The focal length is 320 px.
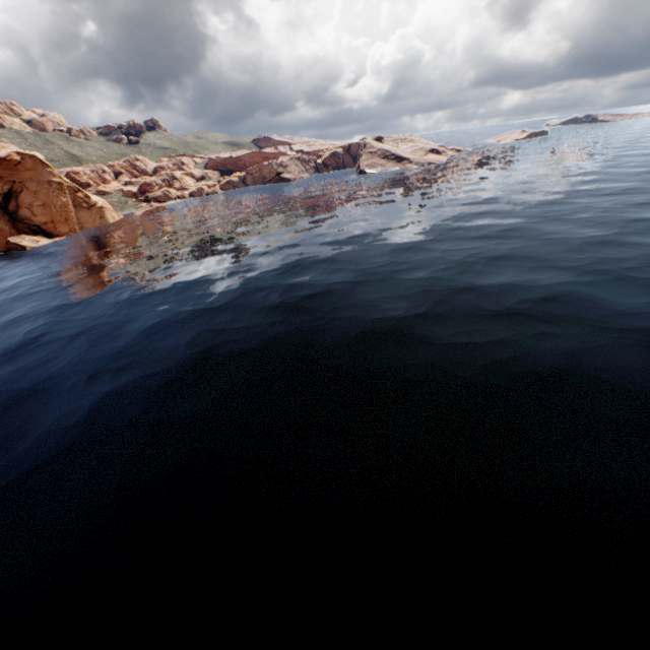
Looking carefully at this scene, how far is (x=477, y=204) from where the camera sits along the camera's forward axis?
56125mm

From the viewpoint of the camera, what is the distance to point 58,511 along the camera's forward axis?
49.8 ft

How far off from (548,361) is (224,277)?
112 feet

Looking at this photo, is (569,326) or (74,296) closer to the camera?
(569,326)

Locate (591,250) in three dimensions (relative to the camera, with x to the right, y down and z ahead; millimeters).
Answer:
(27275, -7637, 33250)

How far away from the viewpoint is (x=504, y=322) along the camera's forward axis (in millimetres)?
24016

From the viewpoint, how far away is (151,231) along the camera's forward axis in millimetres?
73188

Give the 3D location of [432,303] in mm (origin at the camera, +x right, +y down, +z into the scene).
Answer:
(9195, -1874, 27891)

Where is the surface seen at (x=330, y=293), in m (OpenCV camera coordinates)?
(0.55, -3.18, 32.28)

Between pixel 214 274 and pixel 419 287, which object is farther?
pixel 214 274

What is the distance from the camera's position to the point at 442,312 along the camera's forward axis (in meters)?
26.4

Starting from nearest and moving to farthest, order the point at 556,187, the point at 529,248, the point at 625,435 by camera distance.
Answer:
the point at 625,435
the point at 529,248
the point at 556,187

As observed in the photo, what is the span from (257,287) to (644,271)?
118 ft

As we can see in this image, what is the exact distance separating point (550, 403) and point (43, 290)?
5848 centimetres

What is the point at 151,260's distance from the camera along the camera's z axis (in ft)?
169

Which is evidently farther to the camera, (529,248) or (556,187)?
(556,187)

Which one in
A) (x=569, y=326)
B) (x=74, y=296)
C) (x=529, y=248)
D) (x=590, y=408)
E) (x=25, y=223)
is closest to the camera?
(x=590, y=408)

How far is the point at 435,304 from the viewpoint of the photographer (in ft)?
90.8

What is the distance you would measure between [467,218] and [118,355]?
159 ft

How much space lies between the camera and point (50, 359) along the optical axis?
91.8 ft

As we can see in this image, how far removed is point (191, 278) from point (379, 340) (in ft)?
92.5

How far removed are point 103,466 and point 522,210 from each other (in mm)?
58160

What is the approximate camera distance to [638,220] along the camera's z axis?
38938 millimetres
